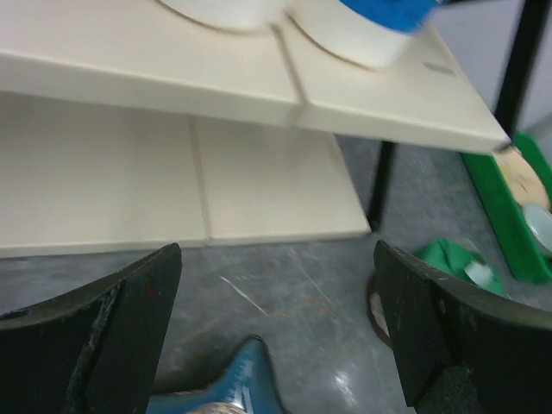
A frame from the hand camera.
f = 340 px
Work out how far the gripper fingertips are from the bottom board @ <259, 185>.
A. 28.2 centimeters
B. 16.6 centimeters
A.
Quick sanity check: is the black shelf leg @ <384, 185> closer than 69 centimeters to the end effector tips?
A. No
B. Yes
B.
